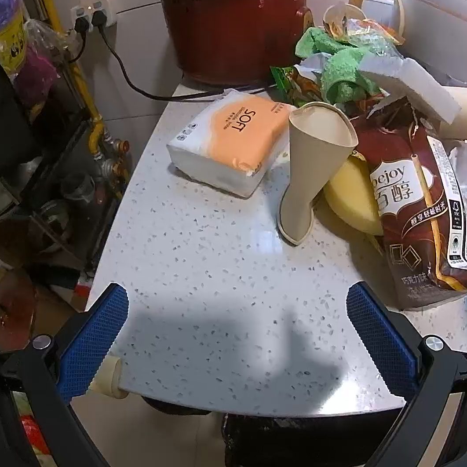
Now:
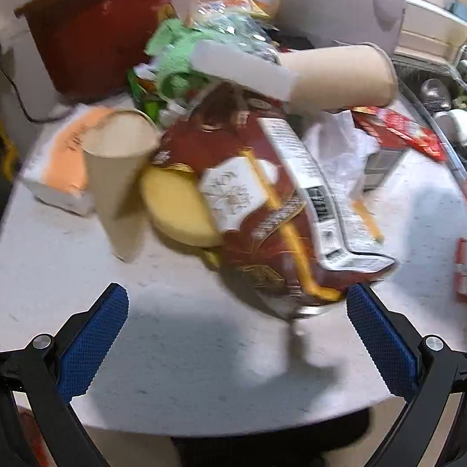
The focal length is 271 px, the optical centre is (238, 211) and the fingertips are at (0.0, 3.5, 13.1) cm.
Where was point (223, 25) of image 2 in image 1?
[378, 46]
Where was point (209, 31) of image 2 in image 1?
[364, 48]
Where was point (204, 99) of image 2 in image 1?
[385, 106]
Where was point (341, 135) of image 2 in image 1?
out of view
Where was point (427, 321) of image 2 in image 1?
out of view
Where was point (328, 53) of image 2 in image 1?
out of view
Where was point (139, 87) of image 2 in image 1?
[292, 84]
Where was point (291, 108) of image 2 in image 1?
[441, 132]
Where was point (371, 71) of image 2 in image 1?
out of view
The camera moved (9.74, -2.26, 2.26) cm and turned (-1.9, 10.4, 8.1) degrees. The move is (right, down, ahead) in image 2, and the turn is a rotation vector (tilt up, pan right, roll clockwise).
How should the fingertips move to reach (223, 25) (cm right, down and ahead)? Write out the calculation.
Same point in image 1: (378, 46)
Lens distortion: too large to triangulate
Depth by eye ≈ 23.7 cm
Right of the camera ≈ -1.5 cm
Down from the camera ≈ -19.6 cm
From the fingertips = (right, down, depth) - fingertips = (-1.5, -19.6, 23.7) - (0.0, 3.5, 13.1) = (-1.5, -23.1, 10.6) cm
Between the fingers? no
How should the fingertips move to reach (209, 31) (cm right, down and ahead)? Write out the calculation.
Same point in image 1: (364, 48)
Lens distortion: too large to triangulate
Depth by eye ≈ 23.4 cm
Right of the camera ≈ -2.9 cm
Down from the camera ≈ -18.7 cm
From the fingertips = (right, down, depth) - fingertips = (-2.9, -18.7, 23.4) - (0.0, 3.5, 13.1) = (-2.9, -22.2, 10.3) cm
Between the fingers? no
